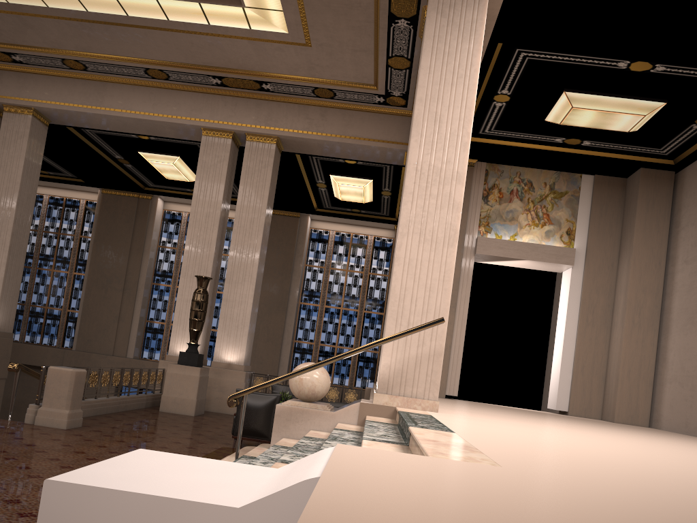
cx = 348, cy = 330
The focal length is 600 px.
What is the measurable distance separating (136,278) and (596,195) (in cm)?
1472

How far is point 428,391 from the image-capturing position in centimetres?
680

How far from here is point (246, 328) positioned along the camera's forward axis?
13.5 meters

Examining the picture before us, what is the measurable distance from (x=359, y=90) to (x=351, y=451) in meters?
11.7

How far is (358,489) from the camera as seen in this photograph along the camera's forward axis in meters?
1.76

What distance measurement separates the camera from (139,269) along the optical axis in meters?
20.6

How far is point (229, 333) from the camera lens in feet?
44.2

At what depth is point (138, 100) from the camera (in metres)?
13.8

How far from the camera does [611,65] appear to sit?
30.4 ft

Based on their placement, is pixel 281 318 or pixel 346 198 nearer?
pixel 346 198

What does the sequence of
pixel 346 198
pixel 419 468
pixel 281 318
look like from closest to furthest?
pixel 419 468 → pixel 346 198 → pixel 281 318

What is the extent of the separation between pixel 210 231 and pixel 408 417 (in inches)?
377

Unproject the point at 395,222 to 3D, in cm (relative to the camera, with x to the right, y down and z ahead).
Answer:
(156, -362, 2009)

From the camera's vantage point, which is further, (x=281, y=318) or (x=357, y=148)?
(x=281, y=318)

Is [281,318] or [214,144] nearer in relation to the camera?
[214,144]

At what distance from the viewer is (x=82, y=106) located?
1379cm

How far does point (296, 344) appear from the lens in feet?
68.2

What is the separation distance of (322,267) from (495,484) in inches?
746

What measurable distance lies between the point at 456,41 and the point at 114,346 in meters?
16.7

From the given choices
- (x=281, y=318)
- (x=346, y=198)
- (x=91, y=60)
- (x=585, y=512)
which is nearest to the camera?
(x=585, y=512)

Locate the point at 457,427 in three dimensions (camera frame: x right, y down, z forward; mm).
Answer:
(893, 792, 4900)

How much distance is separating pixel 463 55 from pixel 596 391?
28.0 feet

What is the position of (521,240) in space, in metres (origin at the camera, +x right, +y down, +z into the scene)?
(3.87, -2.02, 13.39)
